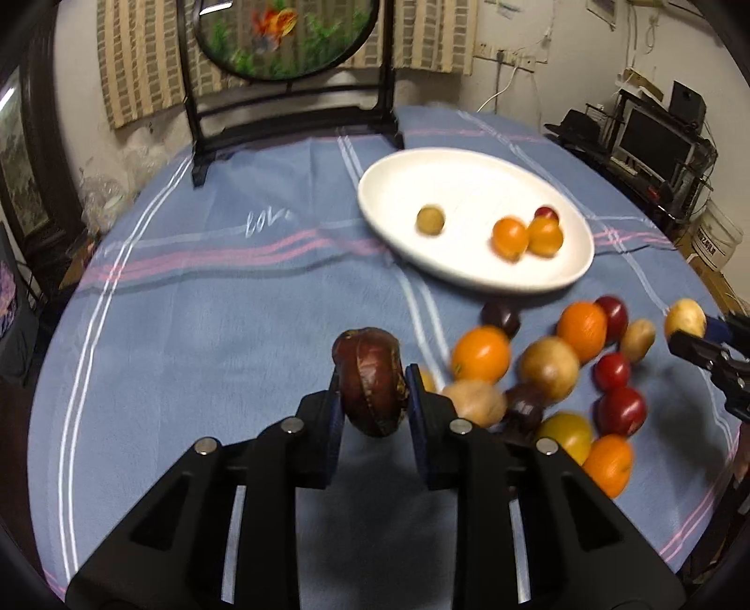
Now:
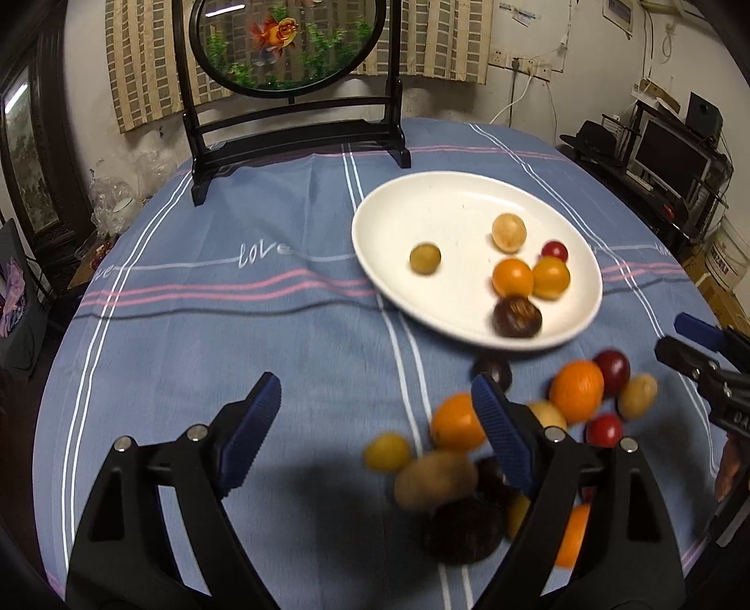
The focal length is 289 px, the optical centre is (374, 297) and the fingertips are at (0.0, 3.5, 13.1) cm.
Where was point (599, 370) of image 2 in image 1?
[602, 309]
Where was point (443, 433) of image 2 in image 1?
[465, 363]
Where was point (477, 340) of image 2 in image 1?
[487, 281]
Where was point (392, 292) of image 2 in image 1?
[404, 242]
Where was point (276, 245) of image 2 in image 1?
[284, 211]
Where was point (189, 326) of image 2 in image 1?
[198, 290]
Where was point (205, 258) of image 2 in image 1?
[211, 227]
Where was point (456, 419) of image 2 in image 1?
[477, 349]
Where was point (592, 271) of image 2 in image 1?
[582, 231]
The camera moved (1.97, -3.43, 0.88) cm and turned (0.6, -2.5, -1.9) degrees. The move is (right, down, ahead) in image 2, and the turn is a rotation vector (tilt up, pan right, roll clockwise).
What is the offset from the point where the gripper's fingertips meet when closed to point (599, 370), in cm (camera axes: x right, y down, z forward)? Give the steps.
Same point in image 1: (602, 309)
Lens distortion: too large to triangulate
Estimated depth ≈ 15.1 cm
Right of the camera ≈ 15.7 cm
Down from the camera ≈ 5.1 cm
Offset = (right, down, depth) - fingertips = (15.7, 5.1, 15.1) - (0.0, 3.5, 13.1) = (15.7, 1.6, 2.0) cm
Between the fingers? no
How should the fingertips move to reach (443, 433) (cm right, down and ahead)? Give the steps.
Same point in image 1: (465, 363)
Lens distortion: too large to triangulate
Estimated depth ≈ 14.6 cm
Right of the camera ≈ 3.8 cm
Down from the camera ≈ 7.6 cm
Offset = (right, down, depth) - fingertips = (3.8, 7.6, 14.6) - (0.0, 3.5, 13.1) = (3.8, 4.1, 1.5) cm
Between the fingers? no
